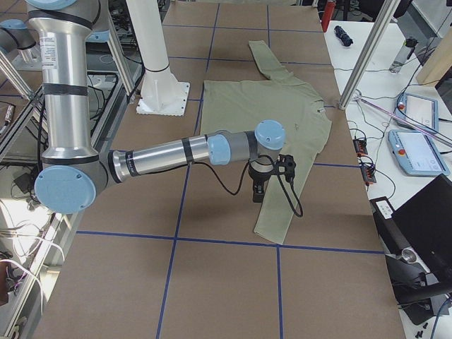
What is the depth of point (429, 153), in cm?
137.3
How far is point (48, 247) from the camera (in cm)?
174.2
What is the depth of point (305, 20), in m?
2.02
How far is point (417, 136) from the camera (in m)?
1.43
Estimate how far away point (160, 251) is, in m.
0.99
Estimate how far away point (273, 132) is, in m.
0.64
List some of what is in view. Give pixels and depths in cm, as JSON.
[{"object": "black monitor stand", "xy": [414, 288], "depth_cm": 97.4}, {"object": "red cylinder tube", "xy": [328, 13], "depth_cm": 197.8}, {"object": "folded dark blue umbrella", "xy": [344, 37], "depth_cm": 199.4}, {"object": "aluminium frame post", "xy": [378, 29], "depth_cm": 107.4}, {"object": "clear water bottle", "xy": [402, 56], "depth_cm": 183.4}, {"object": "black laptop", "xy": [420, 228], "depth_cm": 89.7}]
